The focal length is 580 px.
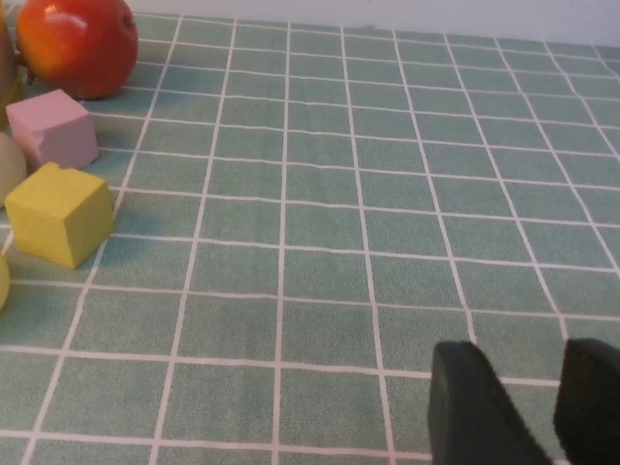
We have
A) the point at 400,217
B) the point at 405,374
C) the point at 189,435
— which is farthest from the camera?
the point at 400,217

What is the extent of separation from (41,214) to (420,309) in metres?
0.193

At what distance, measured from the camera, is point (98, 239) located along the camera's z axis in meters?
0.308

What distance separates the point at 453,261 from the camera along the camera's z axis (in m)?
0.331

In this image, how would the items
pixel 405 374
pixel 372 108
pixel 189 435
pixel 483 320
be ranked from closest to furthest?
pixel 189 435, pixel 405 374, pixel 483 320, pixel 372 108

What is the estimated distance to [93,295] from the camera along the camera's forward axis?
0.286 metres

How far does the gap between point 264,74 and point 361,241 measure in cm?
20.4

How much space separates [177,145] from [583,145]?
0.956 feet

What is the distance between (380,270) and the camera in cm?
32.0

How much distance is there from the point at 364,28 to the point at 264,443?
1.423 ft

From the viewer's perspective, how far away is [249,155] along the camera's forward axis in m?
0.389

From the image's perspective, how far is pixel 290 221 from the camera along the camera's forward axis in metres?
0.343

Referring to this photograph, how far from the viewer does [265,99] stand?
445 millimetres

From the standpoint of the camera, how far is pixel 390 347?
28.1 cm

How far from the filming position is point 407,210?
0.361 metres

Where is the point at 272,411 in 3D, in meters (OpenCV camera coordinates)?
(-0.016, 0.077, 0.249)

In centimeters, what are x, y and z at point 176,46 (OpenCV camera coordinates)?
(-11.3, -15.8, 49.8)

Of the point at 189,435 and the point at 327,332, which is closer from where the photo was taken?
the point at 189,435

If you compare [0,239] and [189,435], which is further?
[0,239]

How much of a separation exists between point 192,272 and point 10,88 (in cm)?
19.6

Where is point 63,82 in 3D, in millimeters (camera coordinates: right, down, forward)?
(-164, -100, 388)

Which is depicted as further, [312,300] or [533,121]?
[533,121]

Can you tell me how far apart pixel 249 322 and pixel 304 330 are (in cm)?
2.7
